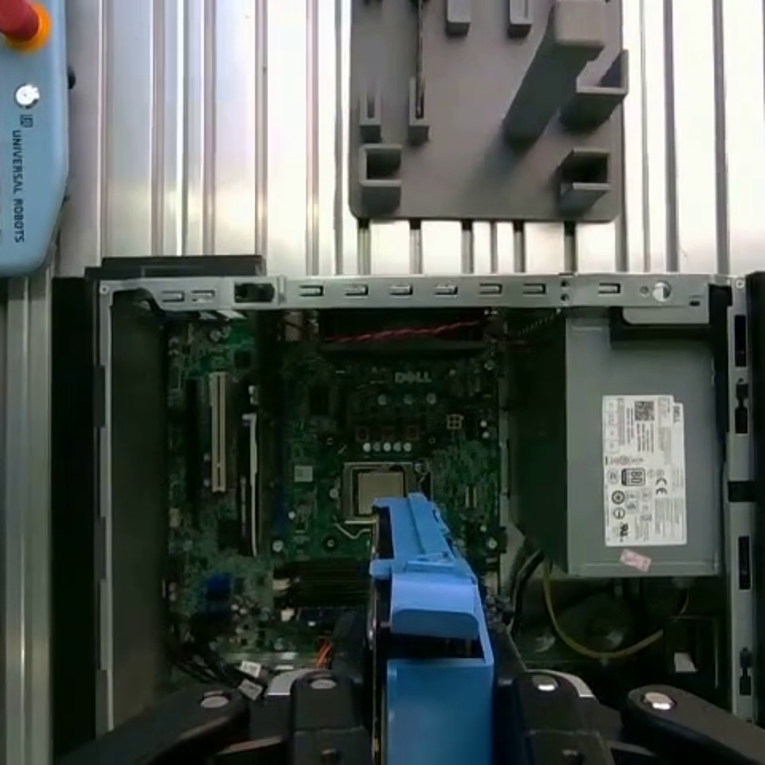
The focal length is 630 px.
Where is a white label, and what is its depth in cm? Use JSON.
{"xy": [643, 426], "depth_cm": 32.6}
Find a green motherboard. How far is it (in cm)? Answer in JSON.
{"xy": [298, 426], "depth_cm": 46.4}
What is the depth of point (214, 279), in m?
0.311
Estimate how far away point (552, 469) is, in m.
0.352
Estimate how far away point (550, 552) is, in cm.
35.7
